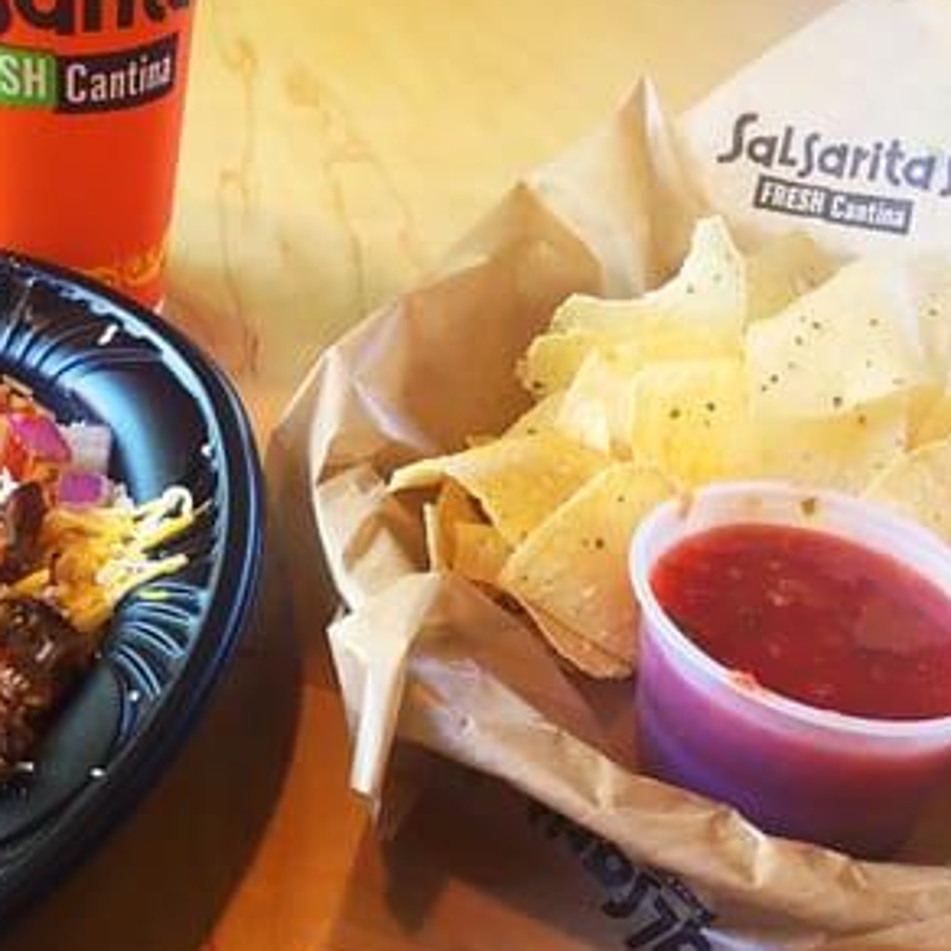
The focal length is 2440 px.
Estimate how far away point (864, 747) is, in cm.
40.1
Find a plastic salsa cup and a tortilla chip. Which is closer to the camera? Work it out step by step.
Plastic salsa cup: at (786, 731), depth ≈ 40.5 cm
Tortilla chip: at (509, 477), depth ≈ 45.6 cm
Comparison: 40.5 < 45.6
Answer: plastic salsa cup
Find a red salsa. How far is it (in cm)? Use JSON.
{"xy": [825, 620], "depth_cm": 42.9}
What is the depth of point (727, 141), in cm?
51.8
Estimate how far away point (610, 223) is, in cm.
51.2
